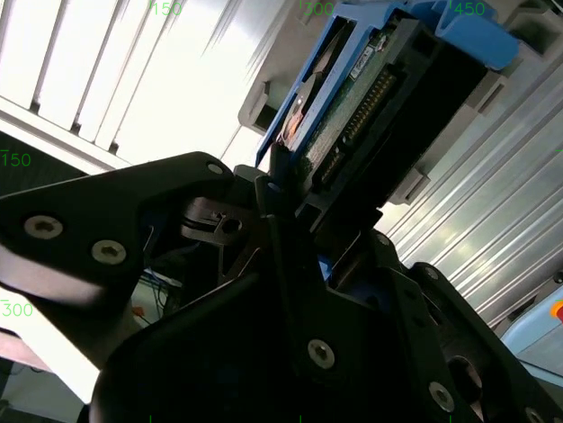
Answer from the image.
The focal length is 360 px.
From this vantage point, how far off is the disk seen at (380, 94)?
10.2 cm
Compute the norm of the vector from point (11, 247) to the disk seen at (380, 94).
9.5 cm
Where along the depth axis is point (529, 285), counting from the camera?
47.8 cm
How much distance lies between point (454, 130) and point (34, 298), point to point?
37.9 cm
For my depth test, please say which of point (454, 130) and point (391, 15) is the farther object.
Point (454, 130)
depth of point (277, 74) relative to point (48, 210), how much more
25.2 cm
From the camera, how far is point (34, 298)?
6.6 cm
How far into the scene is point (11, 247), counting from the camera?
6.2 cm
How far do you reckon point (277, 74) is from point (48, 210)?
28.5 cm
